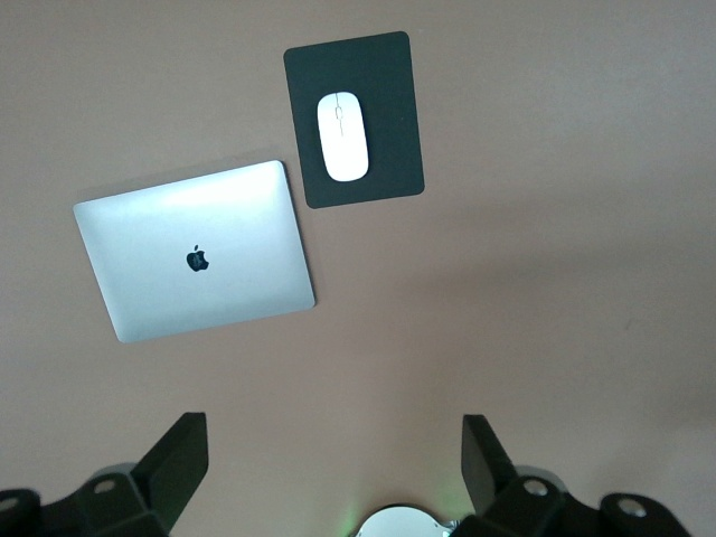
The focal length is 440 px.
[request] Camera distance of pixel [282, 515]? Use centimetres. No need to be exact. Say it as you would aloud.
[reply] seventy-two centimetres
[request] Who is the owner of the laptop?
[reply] The photo does not show who owns the laptop, so I cannot tell.
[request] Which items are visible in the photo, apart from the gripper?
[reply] A laptop, a mouse, a mouse pad and a partly visible white rounded object.
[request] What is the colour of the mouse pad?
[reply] Very dark, nearly black.
